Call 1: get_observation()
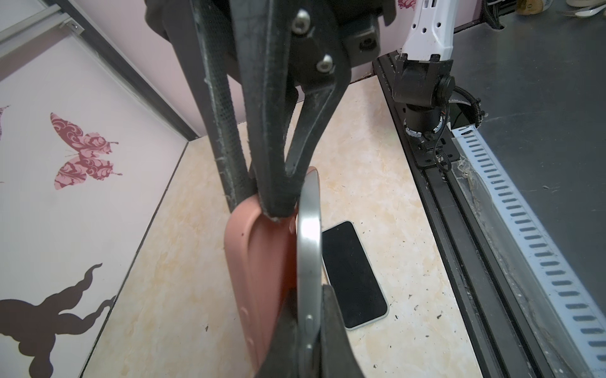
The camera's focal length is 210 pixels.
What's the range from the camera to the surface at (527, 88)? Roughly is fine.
0.41 metres
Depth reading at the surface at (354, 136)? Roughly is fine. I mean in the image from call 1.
0.51 metres
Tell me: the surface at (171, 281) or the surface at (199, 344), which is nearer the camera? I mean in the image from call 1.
The surface at (199, 344)
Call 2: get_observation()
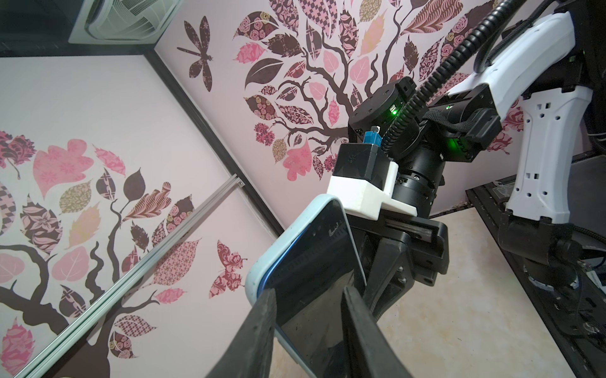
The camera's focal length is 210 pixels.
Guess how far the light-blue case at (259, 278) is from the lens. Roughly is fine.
0.10 metres
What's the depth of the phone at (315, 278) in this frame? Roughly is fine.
0.12 metres
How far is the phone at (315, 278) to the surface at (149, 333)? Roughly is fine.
0.64 metres
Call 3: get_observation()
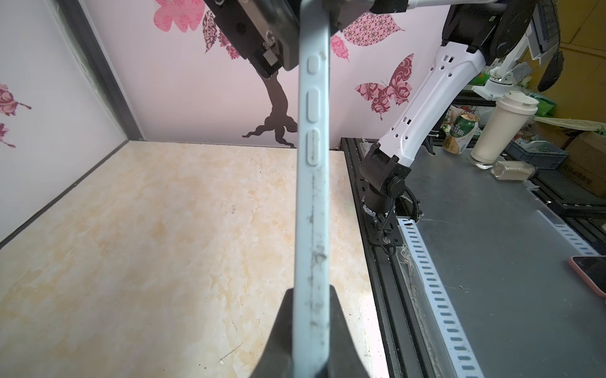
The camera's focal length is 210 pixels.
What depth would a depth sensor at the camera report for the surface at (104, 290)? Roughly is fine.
0.36 metres
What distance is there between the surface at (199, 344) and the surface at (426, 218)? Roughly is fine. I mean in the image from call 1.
0.45 metres
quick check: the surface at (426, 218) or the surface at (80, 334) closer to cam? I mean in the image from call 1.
The surface at (426, 218)
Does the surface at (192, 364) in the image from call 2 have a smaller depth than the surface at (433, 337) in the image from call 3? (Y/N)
N
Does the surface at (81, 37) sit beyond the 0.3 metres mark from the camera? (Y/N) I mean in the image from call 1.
Y
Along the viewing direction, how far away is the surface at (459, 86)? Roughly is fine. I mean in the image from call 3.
0.34 metres
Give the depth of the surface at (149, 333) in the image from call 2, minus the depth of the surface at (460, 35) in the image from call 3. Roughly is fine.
0.20 metres
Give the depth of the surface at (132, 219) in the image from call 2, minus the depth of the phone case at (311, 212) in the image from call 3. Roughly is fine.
0.51 metres
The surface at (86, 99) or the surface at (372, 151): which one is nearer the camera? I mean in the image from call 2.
The surface at (372, 151)
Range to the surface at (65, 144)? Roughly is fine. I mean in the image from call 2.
0.51 metres
